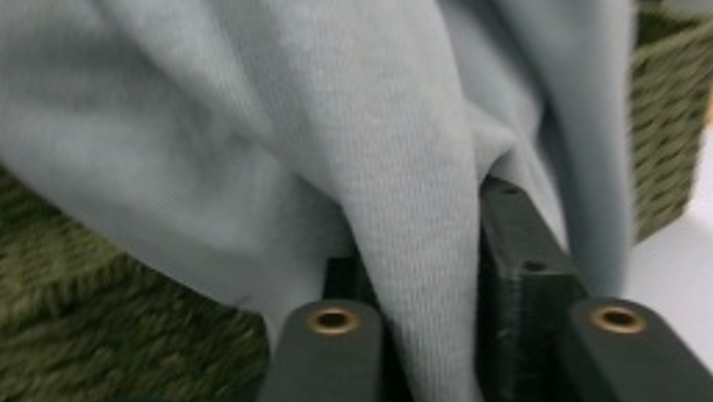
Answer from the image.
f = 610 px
Q1. What's nearer the camera in this picture, pixel (586, 128) or pixel (453, 153)?
A1. pixel (453, 153)

Q2. What's nearer the camera in this picture, pixel (692, 54) or the garment @ (414, 314)?
A2. the garment @ (414, 314)

Q3. What's nearer the camera in this picture, pixel (703, 101) or pixel (381, 372)?
A3. pixel (381, 372)

Q4. What's nearer the camera in this picture, pixel (694, 87) or pixel (375, 6)?
A4. pixel (375, 6)

Q5. what is distance between the garment @ (414, 314) and pixel (453, 153)
Use mm.
A5. 22 mm

